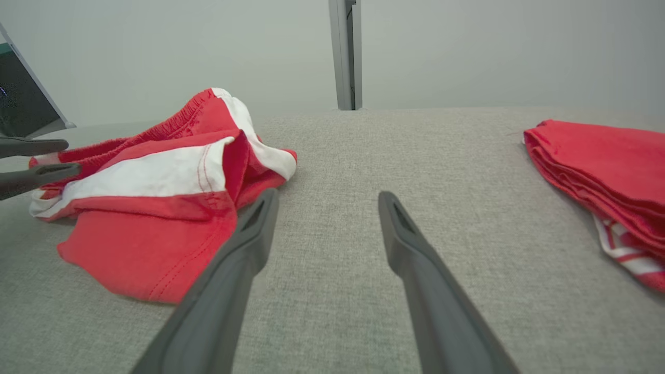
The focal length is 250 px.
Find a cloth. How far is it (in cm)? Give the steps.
Location: (156, 195)
Endpoints: (75, 263), (228, 93)
Apparent size = sqrt((228 - 75)^2 + (263 - 93)^2) = 229 px
Physical size ≈ 15.1 cm
Depth = focal length * physical size / apparent size = 250 * 15.1 / 229 = 16.5 cm
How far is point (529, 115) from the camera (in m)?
0.308
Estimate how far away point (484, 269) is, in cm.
14.4
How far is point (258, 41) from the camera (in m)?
0.595
